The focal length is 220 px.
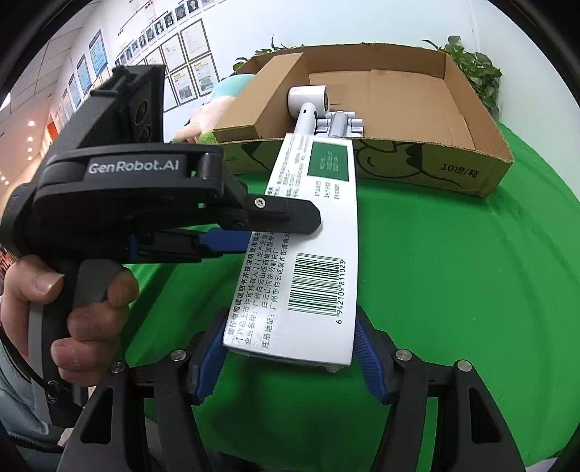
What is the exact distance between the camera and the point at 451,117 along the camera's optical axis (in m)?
0.257

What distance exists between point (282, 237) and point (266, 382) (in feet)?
0.318

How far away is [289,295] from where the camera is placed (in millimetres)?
116

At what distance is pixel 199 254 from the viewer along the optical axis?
157 mm

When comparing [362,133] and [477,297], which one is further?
[362,133]

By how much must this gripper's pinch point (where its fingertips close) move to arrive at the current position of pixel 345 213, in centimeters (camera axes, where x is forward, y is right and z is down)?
(0.9, 3.4, -6.2)

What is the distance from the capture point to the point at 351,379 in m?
0.124

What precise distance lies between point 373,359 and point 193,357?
0.069m

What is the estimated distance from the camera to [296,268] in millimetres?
122

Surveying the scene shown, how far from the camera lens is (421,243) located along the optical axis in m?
0.181

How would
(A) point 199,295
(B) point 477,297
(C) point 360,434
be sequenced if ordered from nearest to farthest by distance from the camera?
(C) point 360,434
(B) point 477,297
(A) point 199,295

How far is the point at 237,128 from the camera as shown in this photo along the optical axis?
240 millimetres

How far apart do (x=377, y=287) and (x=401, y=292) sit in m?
0.019

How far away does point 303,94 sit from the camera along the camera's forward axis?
0.284 m

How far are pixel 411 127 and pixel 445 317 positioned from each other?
0.293 meters

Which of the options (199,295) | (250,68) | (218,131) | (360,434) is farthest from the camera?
(250,68)

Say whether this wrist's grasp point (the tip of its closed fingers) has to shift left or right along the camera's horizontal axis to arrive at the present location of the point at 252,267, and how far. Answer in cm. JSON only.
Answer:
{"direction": "left", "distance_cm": 2.2}

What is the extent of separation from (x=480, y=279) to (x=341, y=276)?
141mm

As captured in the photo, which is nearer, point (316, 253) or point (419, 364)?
point (419, 364)

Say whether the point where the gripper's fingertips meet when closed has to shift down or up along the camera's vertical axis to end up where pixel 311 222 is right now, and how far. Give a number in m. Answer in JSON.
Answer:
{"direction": "up", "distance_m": 0.053}

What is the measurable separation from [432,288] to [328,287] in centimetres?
9.8

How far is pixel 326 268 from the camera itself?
0.121m

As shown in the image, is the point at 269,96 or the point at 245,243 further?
the point at 269,96

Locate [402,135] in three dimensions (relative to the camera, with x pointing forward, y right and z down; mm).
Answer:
(269, 168, -176)

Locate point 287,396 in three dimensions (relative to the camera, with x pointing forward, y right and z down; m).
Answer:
(0.124, -0.002, 0.094)

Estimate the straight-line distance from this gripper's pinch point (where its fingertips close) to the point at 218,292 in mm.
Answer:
88

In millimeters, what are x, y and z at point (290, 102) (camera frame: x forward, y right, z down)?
(294, 0, -237)
